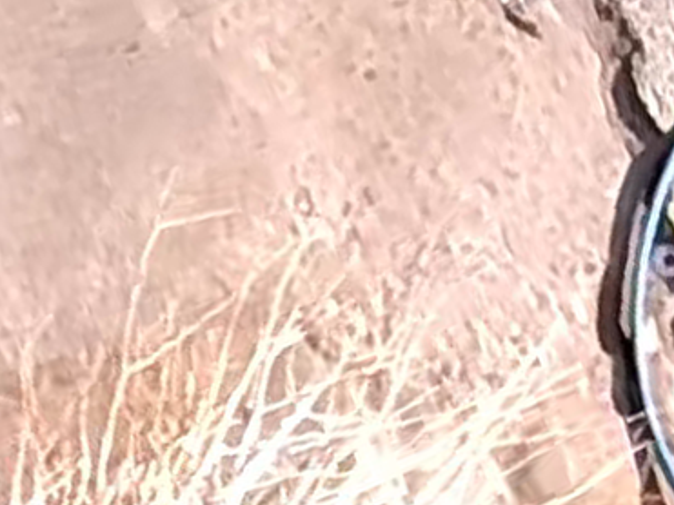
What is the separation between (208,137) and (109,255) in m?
0.18

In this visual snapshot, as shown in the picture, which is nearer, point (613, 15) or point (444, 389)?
point (444, 389)

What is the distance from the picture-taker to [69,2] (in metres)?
1.74

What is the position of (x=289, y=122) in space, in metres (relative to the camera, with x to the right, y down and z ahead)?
(-0.053, -0.149, 1.683)

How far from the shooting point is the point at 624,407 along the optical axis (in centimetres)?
151.3

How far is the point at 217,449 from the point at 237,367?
0.11 m

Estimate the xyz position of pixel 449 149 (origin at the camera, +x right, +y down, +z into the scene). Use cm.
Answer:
(12.9, -11.8, 166.3)

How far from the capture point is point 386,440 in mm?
1476

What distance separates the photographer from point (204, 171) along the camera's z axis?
5.397ft

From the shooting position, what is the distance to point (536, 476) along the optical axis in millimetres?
1481

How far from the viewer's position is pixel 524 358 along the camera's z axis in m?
1.53

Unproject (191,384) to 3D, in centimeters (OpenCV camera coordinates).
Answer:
(-11.4, 10.4, 118.1)

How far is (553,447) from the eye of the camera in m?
1.49

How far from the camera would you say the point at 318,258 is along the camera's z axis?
5.215 feet

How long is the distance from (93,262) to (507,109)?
0.50 metres

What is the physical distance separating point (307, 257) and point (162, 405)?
0.46 m

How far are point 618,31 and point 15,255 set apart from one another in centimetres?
73.7

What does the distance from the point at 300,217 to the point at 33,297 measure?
0.958 feet

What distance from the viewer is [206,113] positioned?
168.4cm
